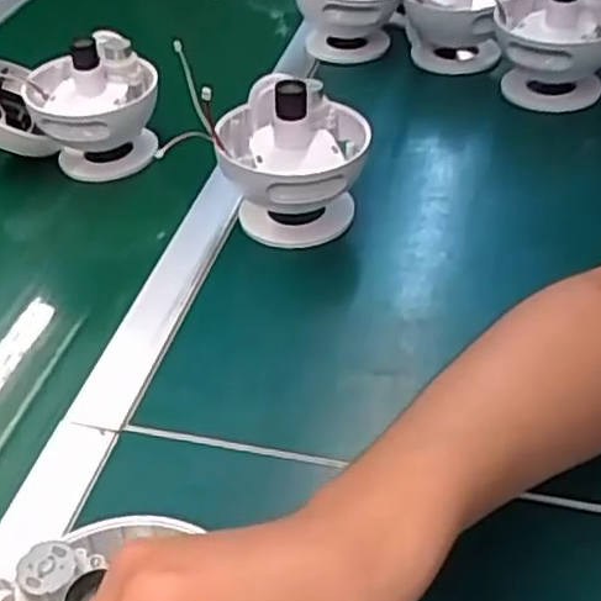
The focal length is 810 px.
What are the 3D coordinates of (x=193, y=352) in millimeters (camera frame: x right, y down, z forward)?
(-72, 35, 543)

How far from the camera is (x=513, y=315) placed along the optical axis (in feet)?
1.41

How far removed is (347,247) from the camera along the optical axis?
0.63 meters

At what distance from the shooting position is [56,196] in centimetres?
73.7

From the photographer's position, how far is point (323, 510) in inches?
11.39

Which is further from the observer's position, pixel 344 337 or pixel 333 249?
pixel 333 249

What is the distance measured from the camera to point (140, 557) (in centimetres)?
25.8

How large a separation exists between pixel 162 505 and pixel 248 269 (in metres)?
0.21

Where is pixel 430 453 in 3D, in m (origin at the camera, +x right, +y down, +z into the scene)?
(0.050, 0.059, 0.316)

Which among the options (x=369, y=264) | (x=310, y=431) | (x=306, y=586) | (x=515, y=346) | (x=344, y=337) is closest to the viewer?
(x=306, y=586)

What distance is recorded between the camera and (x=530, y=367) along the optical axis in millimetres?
383

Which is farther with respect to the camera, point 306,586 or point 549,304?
point 549,304

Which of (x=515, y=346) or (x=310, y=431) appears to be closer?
(x=515, y=346)

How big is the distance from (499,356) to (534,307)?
5.2cm

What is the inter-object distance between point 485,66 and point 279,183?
0.39 metres

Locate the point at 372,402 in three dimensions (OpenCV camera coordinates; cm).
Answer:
(4.5, 6.4, 51.0)

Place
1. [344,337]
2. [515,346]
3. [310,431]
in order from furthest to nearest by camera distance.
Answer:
[344,337] > [310,431] > [515,346]

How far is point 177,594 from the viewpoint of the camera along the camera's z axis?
0.25m

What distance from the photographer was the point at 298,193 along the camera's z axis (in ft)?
1.94

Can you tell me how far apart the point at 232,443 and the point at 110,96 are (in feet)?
1.24

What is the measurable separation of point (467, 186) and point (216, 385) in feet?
0.98

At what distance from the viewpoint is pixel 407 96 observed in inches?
31.89

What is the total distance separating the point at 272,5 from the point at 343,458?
0.82m
